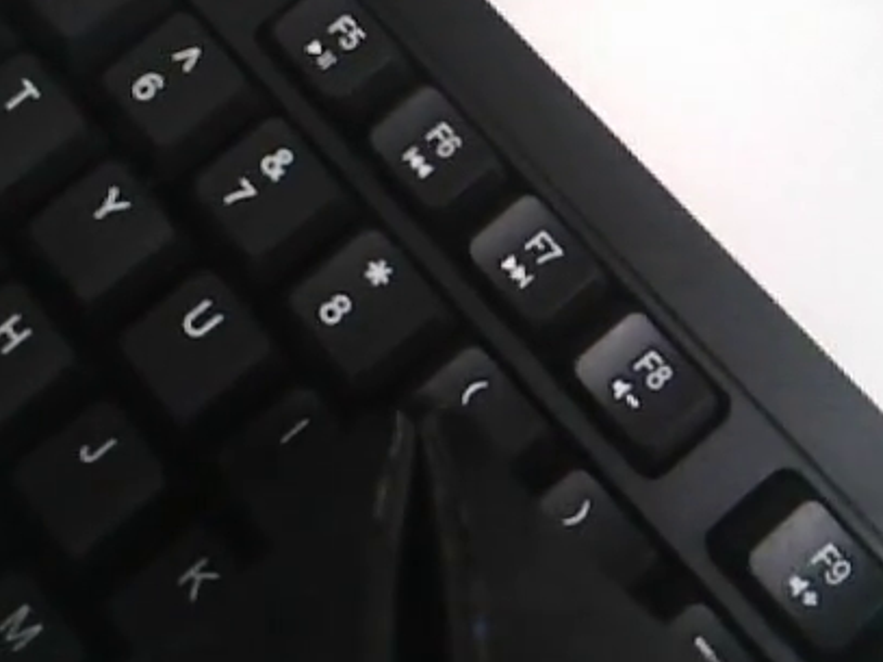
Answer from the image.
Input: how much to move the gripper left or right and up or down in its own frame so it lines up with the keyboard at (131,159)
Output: 3.6 cm left / 3.6 cm up
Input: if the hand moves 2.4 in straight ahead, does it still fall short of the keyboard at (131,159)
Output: no
